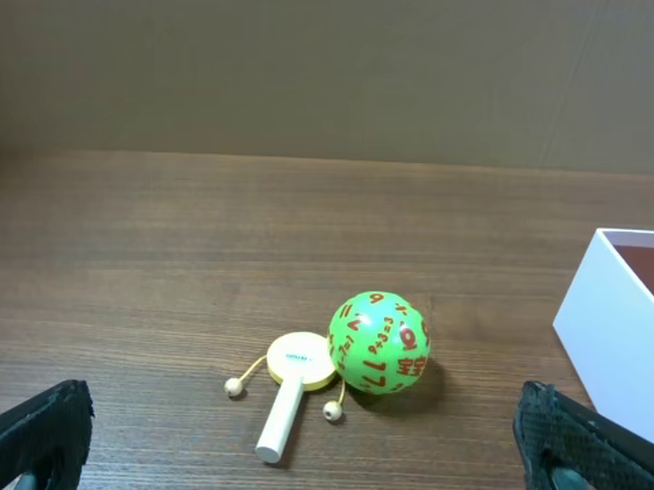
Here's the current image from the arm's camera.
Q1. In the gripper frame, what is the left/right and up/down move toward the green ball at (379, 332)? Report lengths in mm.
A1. right 44 millimeters, then down 89 millimeters

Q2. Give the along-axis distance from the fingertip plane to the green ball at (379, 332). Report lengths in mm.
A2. approximately 142 millimeters

